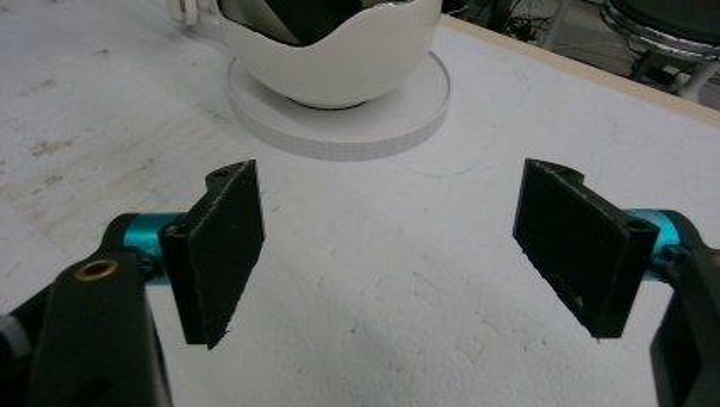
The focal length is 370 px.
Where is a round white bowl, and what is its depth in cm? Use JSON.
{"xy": [338, 72], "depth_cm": 19.5}
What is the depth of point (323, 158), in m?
0.23
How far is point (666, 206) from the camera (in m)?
0.23
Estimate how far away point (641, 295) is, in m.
0.18
